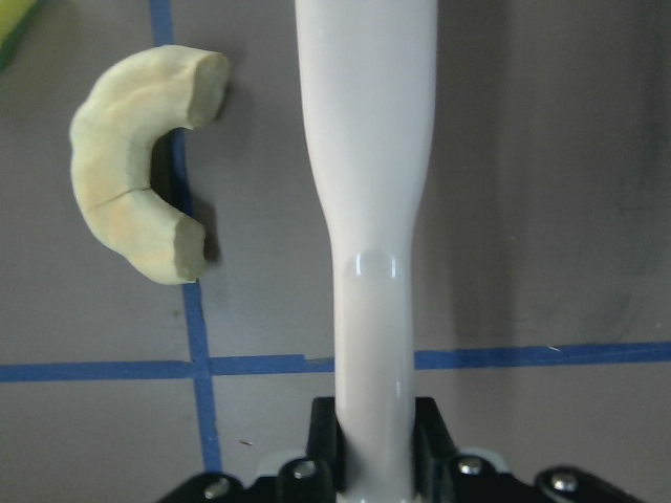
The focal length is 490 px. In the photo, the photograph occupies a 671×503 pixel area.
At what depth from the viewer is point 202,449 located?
259 millimetres

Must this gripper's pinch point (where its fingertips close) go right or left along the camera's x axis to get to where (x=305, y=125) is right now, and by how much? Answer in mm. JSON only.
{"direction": "left", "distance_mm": 22}

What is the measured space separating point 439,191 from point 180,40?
140 mm

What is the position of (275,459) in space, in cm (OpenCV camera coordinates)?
(-3.2, 10.6, 25.1)

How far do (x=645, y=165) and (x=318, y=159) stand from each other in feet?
0.527

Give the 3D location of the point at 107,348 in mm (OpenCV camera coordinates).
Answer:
(-120, 50, 255)

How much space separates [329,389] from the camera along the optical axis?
24.8cm

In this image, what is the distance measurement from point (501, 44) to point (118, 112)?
16.8 centimetres

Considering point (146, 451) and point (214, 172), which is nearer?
point (214, 172)

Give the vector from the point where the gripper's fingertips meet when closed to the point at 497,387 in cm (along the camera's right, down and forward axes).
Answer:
(6.7, 0.8, 7.9)

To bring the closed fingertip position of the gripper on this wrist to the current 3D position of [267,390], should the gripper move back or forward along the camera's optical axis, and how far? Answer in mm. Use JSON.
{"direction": "forward", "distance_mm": 90}

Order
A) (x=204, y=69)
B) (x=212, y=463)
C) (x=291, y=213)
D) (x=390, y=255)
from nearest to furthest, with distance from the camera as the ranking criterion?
(x=390, y=255)
(x=204, y=69)
(x=291, y=213)
(x=212, y=463)

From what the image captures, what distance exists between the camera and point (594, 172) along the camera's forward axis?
8.65 inches

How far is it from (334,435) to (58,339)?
19.2 centimetres

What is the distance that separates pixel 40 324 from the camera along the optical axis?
25.6cm

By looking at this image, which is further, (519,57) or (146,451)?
(146,451)

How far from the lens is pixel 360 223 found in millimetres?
143

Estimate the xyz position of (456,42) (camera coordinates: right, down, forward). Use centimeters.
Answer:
(5.3, -9.4, 21.6)

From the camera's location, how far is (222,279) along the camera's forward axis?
0.798ft

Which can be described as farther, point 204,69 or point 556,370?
point 556,370

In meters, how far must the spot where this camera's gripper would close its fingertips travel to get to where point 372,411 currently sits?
0.024

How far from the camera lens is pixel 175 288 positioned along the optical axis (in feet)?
0.809

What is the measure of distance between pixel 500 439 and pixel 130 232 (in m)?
0.203

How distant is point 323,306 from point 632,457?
0.558 ft

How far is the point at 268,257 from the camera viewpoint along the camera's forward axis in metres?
0.239

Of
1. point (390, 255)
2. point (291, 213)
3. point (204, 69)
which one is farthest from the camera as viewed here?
point (291, 213)

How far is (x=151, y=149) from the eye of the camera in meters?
0.222
